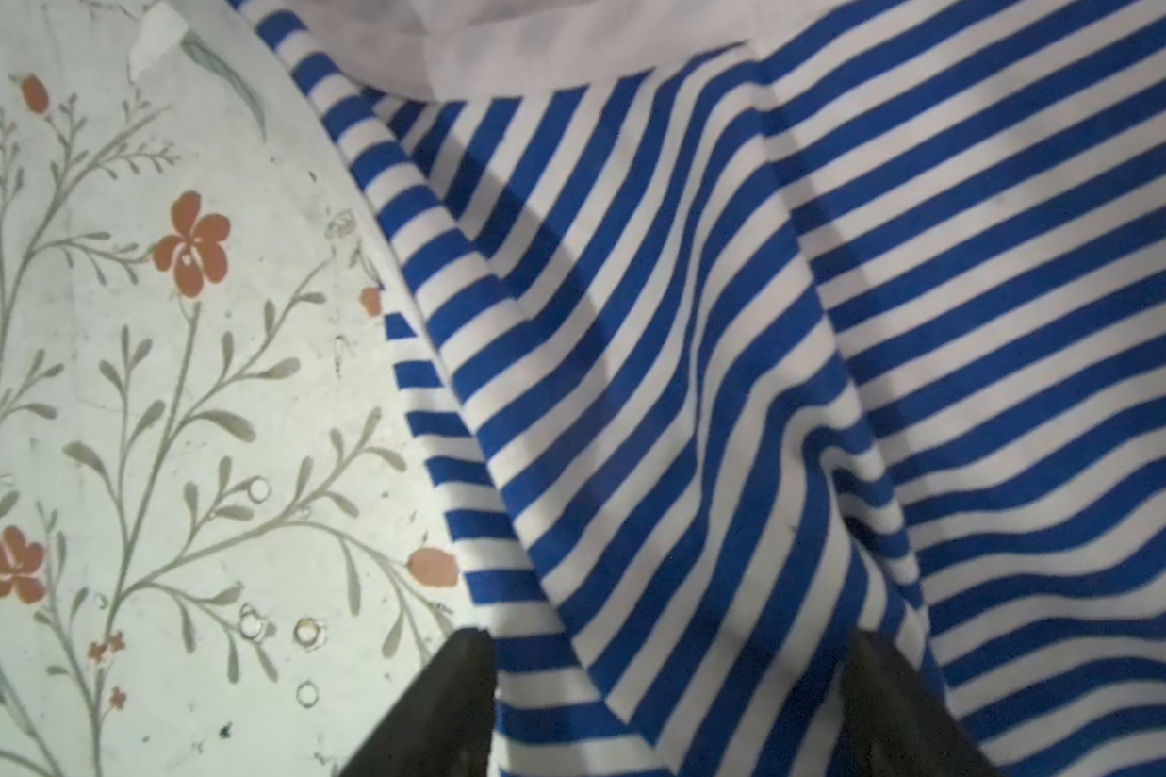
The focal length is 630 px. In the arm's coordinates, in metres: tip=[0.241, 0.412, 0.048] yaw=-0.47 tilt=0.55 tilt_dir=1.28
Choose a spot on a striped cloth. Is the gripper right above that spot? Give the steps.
Striped cloth: at (1025, 319)
Where the gripper would land: (677, 645)
Error right in the picture ≈ 0.060 m
Error up in the picture ≈ 0.051 m
Picture right, in the arm's axes = (cos(yaw), sin(yaw)) = (cos(-0.47), sin(-0.47)) = (0.892, -0.453)
Picture up, in the arm's axes = (-sin(yaw), cos(yaw)) = (0.453, 0.892)
Move = error right × picture right + error up × picture up = 0.060 × (0.892, -0.453) + 0.051 × (0.453, 0.892) = (0.077, 0.018) m
New position = tip + move = (0.241, 0.412) + (0.077, 0.018) = (0.318, 0.430) m
Distance to move = √(0.077² + 0.018²) = 0.079 m
Lined up (within 0.02 m)? 0.079 ≥ 0.02, so no
